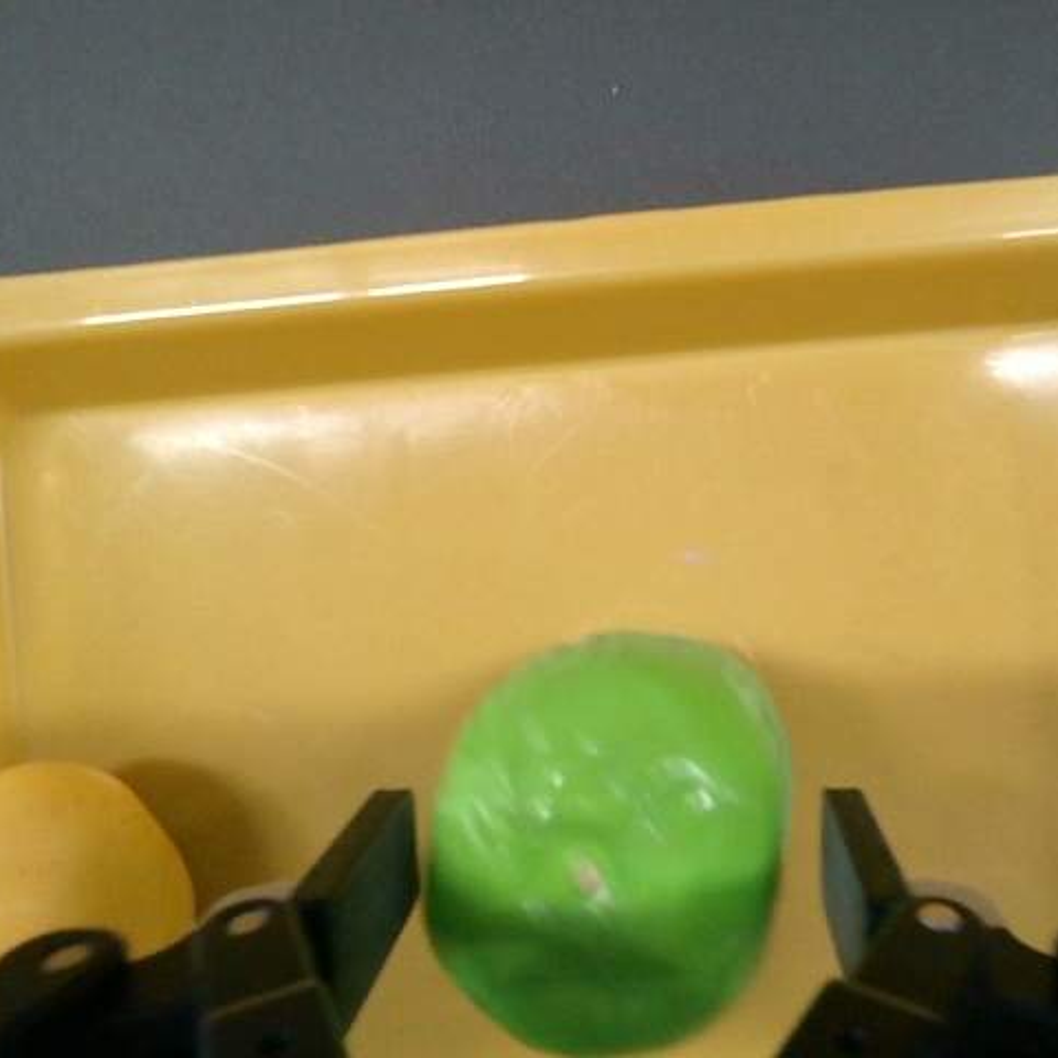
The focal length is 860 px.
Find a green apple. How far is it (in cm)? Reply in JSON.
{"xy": [607, 860], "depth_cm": 13.0}
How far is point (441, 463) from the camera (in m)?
0.209
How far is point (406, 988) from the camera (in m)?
0.208
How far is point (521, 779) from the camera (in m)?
0.134
